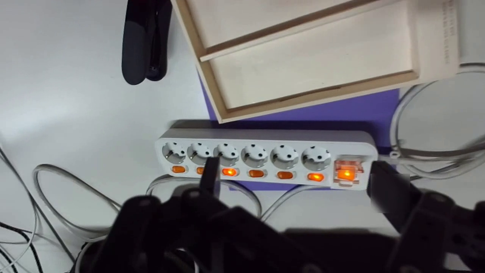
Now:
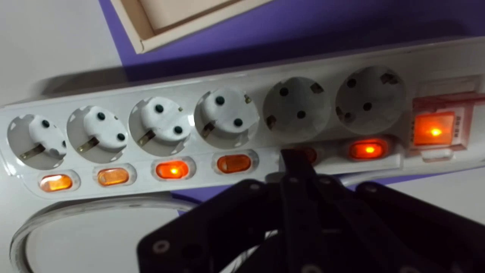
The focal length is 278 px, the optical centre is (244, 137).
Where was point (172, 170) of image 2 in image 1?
[229, 171]
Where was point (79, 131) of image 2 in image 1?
[190, 150]
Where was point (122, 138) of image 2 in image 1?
[207, 153]
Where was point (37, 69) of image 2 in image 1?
[171, 115]
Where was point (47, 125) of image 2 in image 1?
[175, 144]
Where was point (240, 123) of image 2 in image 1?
[261, 155]
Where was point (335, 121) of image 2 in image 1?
[301, 164]
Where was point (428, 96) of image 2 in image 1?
[341, 160]
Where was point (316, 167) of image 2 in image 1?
[292, 180]
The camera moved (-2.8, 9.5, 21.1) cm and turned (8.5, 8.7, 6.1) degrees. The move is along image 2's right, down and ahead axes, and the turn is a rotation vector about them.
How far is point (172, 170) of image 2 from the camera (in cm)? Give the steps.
Match in image 1: (229, 171)
Lens distortion: small
Without the rotation = (229, 171) rotated by (-8.5, -8.7, -6.1) degrees = (191, 219)
Parallax in y = 219 - 170 = 49 px
Pixels from centre = 219 - 137 = 82 px
Depth = (focal length · move down - pixels from centre · move ahead) / parallax = (278 · 9.5 - 82 · 21.1) / 49 = (2641 - 1730.2) / 49 = 910.8 / 49 = 18.6 cm
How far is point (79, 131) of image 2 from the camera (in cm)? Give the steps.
Match in image 1: (190, 150)
Lens distortion: small
Without the rotation = (190, 150) rotated by (-8.5, -8.7, -6.1) degrees = (147, 202)
Parallax in y = 202 - 131 = 71 px
Pixels from centre = 202 - 137 = 65 px
Depth = (focal length · move down - pixels from centre · move ahead) / parallax = (278 · 9.5 - 65 · 21.1) / 71 = (2641 - 1371.5) / 71 = 1269.5 / 71 = 17.9 cm
